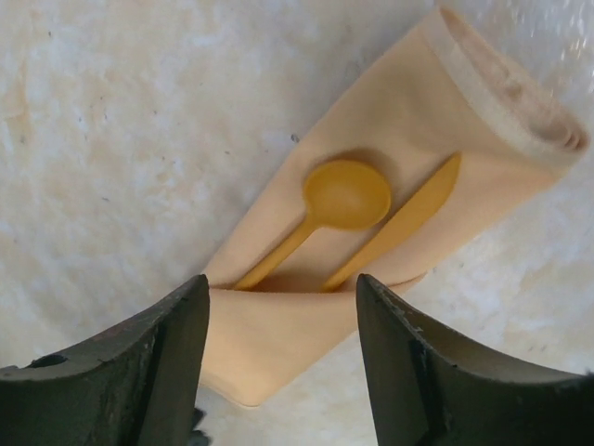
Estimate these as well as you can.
[request] What is the distance between the camera and pixel [64, 42]? Roughly is fine.
[reply] 255 millimeters.
[request] camera to pixel [334, 314] distance pls
Roughly is fine.
[reply] 221 millimeters.
[request] Distance of pixel [423, 295] from the lens? Roughly is fine.
[reply] 220 millimeters.
[request] When you look at this picture and think about how far things are from the camera, which would you say is nearer, pixel [348, 123] or pixel [47, 140]?
[reply] Pixel [348, 123].
